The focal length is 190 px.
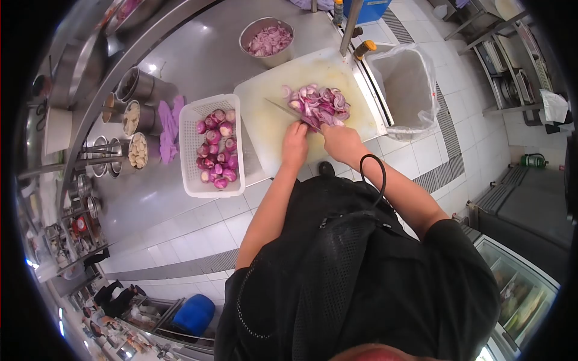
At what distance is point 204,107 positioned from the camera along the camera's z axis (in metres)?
0.538

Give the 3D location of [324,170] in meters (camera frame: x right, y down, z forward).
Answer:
(0.194, -0.050, 1.338)

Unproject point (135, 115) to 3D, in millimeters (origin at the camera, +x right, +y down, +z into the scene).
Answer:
(-682, -260, 518)

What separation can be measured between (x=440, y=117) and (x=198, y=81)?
6.021 feet

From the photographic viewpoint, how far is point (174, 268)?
1.630 metres

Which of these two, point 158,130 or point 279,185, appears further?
point 158,130

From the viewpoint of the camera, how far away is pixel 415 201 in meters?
0.329

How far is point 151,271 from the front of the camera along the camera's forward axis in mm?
1692

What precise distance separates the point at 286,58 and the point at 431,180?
4.976ft

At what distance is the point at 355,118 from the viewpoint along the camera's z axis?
21.08 inches

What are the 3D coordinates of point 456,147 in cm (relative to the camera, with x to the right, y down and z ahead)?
(150.3, -28.3, 125.7)

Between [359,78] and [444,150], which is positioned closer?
[359,78]

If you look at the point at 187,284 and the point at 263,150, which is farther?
the point at 187,284

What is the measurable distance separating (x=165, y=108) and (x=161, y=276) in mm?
2312

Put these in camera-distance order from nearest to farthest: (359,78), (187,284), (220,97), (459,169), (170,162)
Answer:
(220,97), (359,78), (170,162), (459,169), (187,284)

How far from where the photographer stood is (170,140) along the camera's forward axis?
581 millimetres

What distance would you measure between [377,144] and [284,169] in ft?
3.541

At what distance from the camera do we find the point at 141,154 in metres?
0.525

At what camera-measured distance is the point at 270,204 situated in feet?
1.500

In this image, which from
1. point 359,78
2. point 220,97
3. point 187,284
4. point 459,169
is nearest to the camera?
point 220,97

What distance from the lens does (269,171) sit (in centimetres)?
59.4

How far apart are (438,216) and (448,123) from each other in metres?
1.576

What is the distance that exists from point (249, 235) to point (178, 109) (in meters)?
0.565
